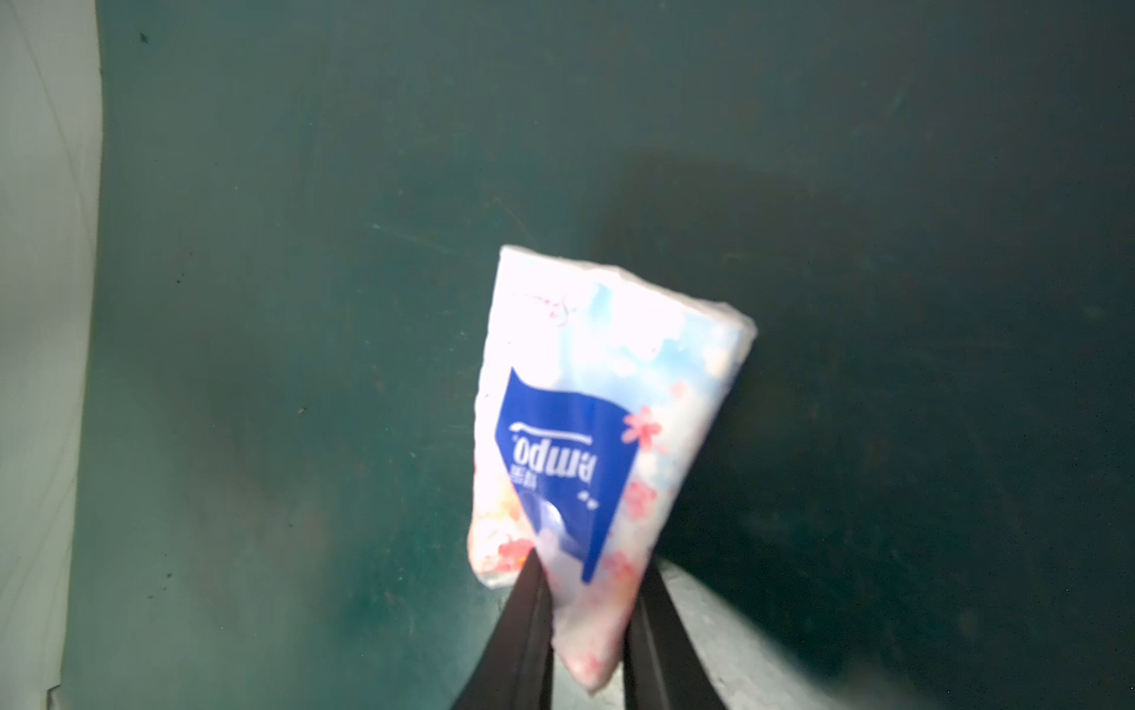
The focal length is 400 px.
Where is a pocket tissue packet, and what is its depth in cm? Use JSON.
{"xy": [612, 358], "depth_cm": 7.6}
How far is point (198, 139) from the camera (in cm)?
27.0
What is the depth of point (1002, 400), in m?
0.077
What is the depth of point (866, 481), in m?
0.087
